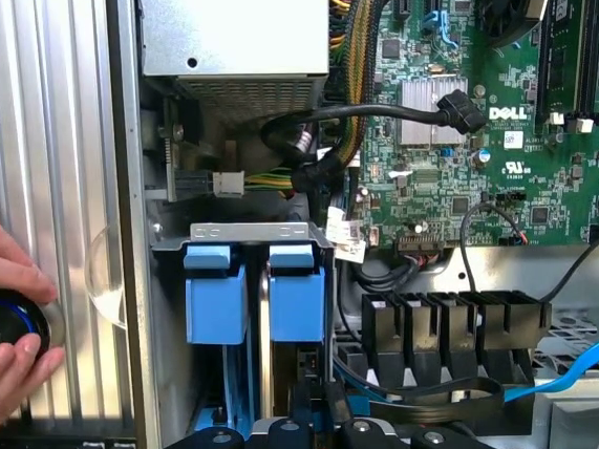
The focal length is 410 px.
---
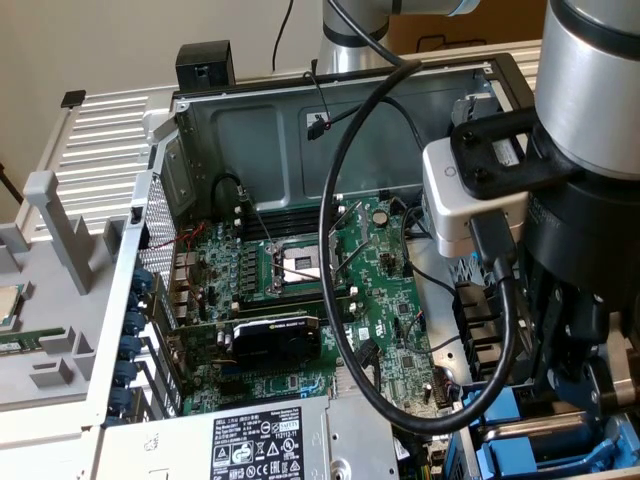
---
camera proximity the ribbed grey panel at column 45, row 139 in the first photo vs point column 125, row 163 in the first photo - point column 125, row 163 in the first photo
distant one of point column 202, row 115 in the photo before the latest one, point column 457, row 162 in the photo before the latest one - point column 457, row 162 in the photo before the latest one
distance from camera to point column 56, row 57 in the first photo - 29.7 cm
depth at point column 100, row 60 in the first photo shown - 29.9 cm
